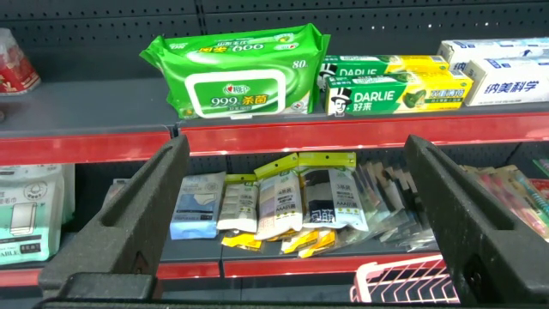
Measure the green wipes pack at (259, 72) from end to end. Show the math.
Physical span ≈ 18.0 cm
Edge pixels: (166, 80), (319, 67)
Apparent span = √((319 − 166)² + (80 − 67)²) = 154 px
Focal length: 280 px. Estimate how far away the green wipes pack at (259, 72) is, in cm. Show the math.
Depth = focal length × physical span ÷ apparent span = 280 × 18.0 ÷ 154 = 32.7 cm
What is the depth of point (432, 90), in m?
0.393
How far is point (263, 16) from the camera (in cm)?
56.8
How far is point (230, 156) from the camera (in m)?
0.826
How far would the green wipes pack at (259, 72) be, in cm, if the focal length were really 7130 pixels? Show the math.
Depth = focal length × physical span ÷ apparent span = 7130 × 18.0 ÷ 154 = 833.4 cm
